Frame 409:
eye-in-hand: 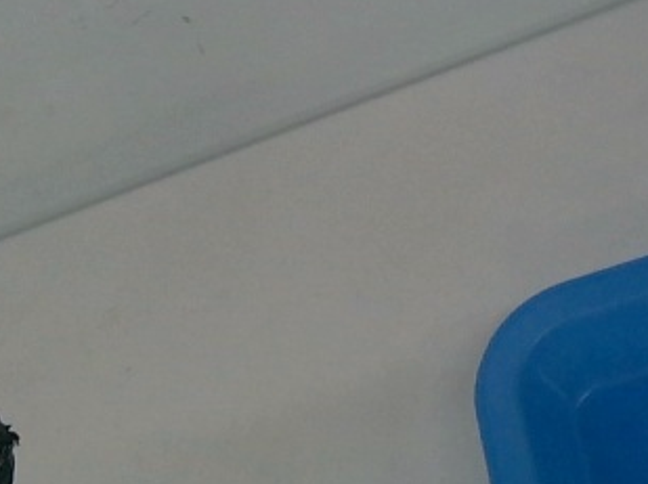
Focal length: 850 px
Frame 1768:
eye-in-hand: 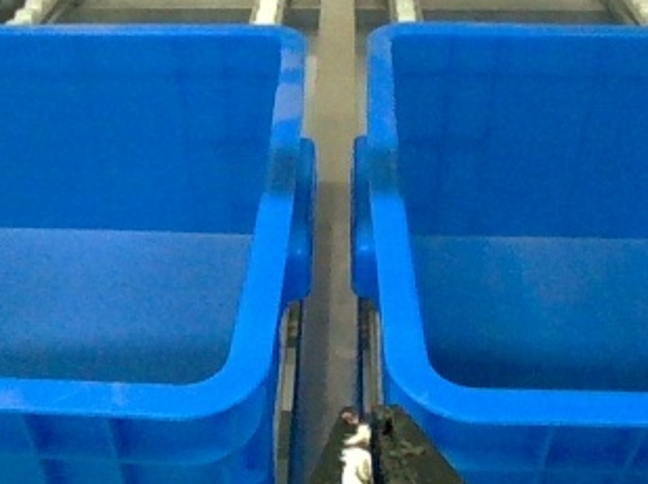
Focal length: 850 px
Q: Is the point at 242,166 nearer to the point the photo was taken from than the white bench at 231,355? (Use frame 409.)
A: No
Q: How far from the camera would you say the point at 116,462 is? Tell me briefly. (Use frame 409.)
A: Approximately 33.7 centimeters.
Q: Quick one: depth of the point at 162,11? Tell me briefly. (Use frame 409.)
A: Depth: 39.6 centimeters.
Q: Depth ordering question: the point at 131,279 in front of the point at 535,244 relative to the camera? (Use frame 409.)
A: No
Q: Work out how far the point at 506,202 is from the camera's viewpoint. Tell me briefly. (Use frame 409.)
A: 32.6 centimeters, roughly.
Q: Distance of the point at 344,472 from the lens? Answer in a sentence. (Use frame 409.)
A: I'd say 28.9 centimeters.
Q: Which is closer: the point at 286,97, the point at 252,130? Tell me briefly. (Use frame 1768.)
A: The point at 286,97.
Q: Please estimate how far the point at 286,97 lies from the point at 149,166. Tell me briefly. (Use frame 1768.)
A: Just about 16.2 centimeters.
